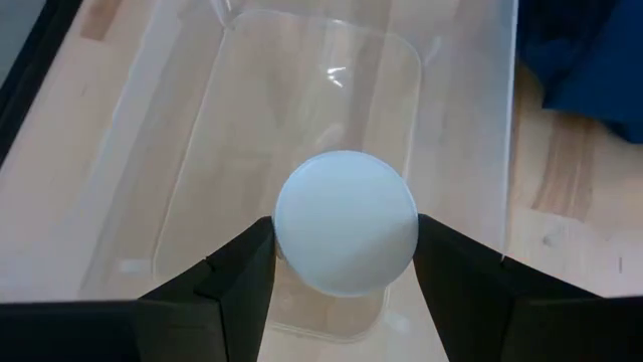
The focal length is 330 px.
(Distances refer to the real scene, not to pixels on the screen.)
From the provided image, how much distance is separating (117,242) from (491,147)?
0.211m

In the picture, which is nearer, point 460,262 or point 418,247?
point 460,262

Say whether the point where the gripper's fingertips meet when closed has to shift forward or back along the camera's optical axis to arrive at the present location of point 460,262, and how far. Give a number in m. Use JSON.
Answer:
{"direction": "back", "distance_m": 0.034}

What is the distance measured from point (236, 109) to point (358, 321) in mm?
132

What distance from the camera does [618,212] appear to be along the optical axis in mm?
177

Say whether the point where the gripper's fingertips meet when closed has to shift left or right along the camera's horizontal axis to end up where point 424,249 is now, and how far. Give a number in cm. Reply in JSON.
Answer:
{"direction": "right", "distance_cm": 1.9}

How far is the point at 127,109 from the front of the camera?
0.610 feet

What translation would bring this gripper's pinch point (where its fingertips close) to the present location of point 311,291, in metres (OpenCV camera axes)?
(-0.015, 0.037, 0.057)

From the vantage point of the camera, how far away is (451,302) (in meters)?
0.080

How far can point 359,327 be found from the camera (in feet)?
0.534

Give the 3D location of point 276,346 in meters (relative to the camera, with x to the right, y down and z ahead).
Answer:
(-0.021, 0.081, 0.160)

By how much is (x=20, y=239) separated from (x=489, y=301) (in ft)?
0.716

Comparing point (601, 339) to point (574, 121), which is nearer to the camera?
point (601, 339)

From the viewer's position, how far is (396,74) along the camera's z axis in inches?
7.65

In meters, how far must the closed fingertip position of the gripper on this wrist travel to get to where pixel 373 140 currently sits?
0.088

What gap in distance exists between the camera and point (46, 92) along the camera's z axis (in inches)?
7.39

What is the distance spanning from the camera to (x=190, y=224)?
17.2cm

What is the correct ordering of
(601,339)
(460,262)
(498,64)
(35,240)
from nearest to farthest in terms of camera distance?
(601,339), (460,262), (35,240), (498,64)

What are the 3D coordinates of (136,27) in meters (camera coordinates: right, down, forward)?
(-0.113, -0.094, 0.199)

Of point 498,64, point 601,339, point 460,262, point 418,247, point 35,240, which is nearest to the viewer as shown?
point 601,339

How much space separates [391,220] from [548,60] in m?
0.124

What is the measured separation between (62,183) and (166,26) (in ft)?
0.358

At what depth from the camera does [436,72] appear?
7.69 inches

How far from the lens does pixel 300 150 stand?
18.2 centimetres

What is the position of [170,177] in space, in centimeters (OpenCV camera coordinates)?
(-8.2, -0.2, 17.7)

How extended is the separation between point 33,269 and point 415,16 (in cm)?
25.8

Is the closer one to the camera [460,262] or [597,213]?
[460,262]
